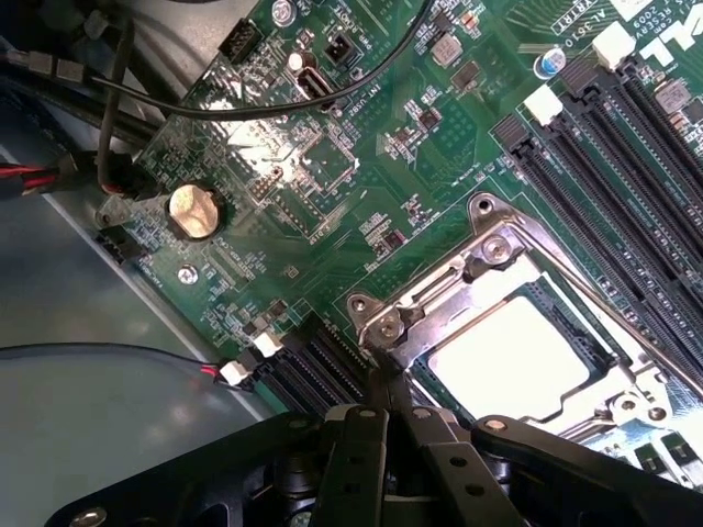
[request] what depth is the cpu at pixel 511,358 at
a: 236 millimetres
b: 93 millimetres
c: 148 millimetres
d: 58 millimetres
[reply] c
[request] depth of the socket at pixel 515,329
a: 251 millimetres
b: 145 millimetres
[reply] b
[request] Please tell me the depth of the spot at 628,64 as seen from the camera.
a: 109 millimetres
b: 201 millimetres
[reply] a
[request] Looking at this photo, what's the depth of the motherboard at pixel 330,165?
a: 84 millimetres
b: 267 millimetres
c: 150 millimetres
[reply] c
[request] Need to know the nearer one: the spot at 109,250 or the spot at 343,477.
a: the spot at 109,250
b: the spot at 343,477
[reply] b
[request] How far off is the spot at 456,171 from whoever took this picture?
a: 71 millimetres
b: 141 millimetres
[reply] b
